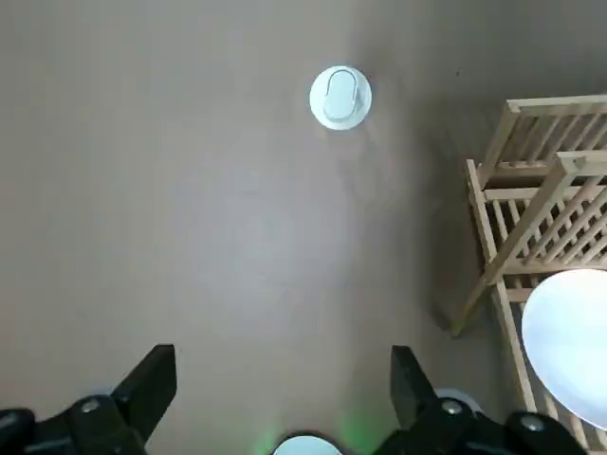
What's the distance from my viewpoint to the rack at (531,219)?
Answer:
36.5 cm.
What's the distance from my viewpoint to the spot at pixel (266,111)?
Answer:
58.3 cm.
What's the distance from my viewpoint to the spot at pixel (572,150)?
Answer:
51.2 cm.
